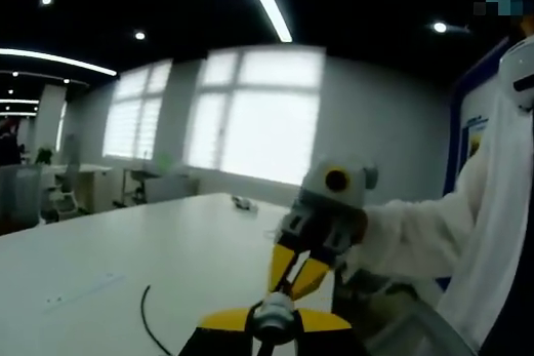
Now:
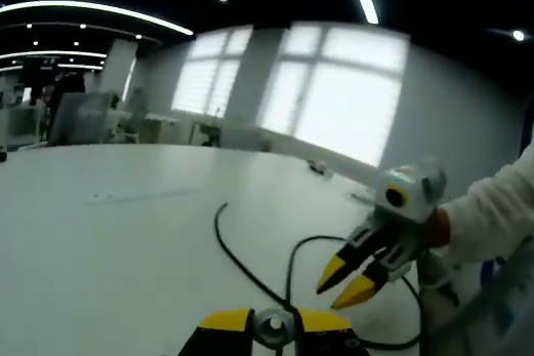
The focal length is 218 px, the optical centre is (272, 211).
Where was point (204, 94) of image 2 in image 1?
[131, 137]
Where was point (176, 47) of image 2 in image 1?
[102, 89]
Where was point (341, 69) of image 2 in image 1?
[259, 94]
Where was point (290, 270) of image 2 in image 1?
hidden
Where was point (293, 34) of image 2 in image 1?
[210, 64]
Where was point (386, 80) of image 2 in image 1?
[305, 97]
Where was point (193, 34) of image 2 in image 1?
[116, 74]
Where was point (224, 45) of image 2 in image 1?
[146, 83]
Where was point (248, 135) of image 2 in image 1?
[173, 183]
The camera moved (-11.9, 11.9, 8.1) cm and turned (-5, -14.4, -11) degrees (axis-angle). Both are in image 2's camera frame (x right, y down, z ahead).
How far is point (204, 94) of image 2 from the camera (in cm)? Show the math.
In image 1: (131, 137)
Lens distortion: too large to triangulate
Estimated depth ≈ 330.1 cm
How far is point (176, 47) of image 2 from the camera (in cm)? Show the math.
In image 1: (102, 89)
Lens distortion: too large to triangulate
Estimated depth ≈ 351.5 cm
